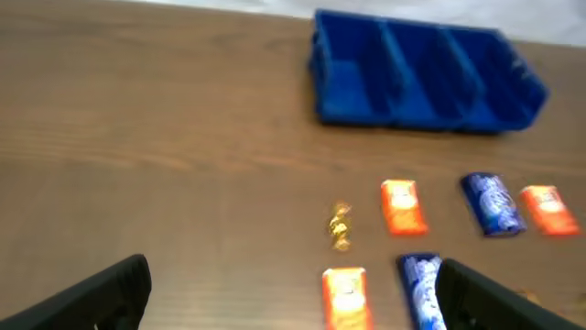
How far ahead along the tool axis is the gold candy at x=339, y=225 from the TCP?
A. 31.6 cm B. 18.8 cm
B. 18.8 cm

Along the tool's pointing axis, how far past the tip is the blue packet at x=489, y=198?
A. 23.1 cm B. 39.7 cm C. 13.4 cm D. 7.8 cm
A. 23.1 cm

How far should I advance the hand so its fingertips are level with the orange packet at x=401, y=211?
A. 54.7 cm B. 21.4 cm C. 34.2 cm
B. 21.4 cm

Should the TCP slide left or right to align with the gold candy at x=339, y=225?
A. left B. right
B. right

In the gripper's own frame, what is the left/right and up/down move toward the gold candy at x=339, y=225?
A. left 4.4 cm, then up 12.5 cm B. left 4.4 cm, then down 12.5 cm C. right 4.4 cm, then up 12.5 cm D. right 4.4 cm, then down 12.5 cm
D. right 4.4 cm, then down 12.5 cm

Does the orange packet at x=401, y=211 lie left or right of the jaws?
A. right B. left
A. right

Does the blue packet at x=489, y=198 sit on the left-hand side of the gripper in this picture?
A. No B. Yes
A. No

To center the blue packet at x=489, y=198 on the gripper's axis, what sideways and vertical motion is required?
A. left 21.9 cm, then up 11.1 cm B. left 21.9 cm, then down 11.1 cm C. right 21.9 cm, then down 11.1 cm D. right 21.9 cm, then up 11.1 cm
C. right 21.9 cm, then down 11.1 cm

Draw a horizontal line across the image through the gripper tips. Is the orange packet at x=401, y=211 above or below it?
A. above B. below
A. above

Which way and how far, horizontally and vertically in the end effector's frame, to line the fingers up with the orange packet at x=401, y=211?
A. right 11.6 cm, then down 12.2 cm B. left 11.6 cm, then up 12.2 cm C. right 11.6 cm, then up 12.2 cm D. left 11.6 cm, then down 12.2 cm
A. right 11.6 cm, then down 12.2 cm

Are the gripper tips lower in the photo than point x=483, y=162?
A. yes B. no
A. yes

